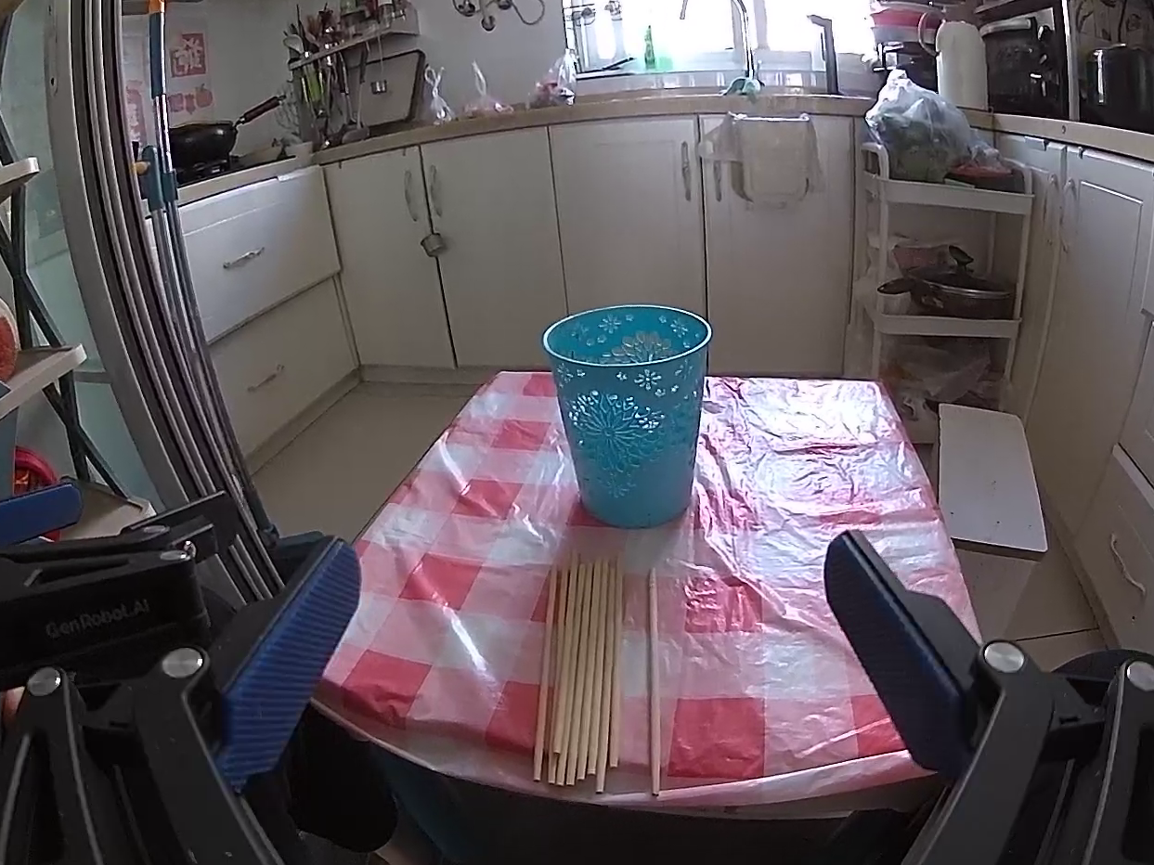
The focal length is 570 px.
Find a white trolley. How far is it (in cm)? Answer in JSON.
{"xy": [946, 326], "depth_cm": 103.1}
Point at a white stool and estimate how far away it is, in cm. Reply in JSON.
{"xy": [989, 481], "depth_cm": 68.2}
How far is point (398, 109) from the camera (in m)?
1.75
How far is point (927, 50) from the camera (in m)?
1.09
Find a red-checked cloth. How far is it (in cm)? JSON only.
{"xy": [780, 652], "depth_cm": 33.2}
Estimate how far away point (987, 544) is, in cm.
58.0
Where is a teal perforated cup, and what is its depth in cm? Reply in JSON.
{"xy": [628, 416], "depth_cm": 41.7}
